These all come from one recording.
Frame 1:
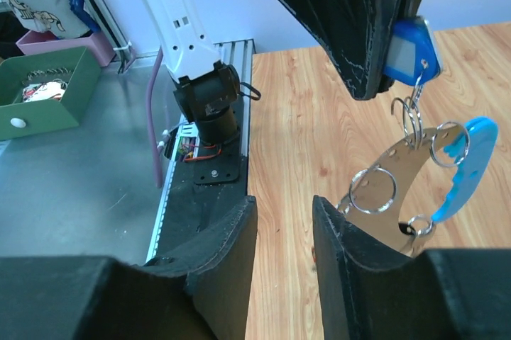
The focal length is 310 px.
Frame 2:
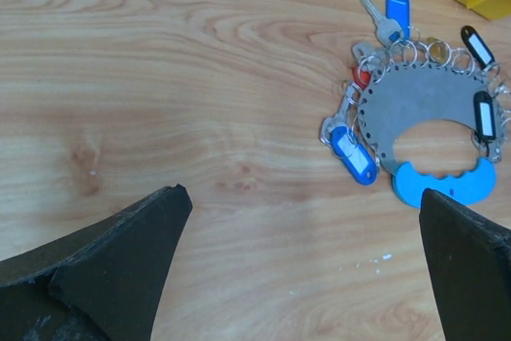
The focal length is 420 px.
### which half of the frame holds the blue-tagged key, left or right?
Right.

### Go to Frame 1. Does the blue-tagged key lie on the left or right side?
Right.

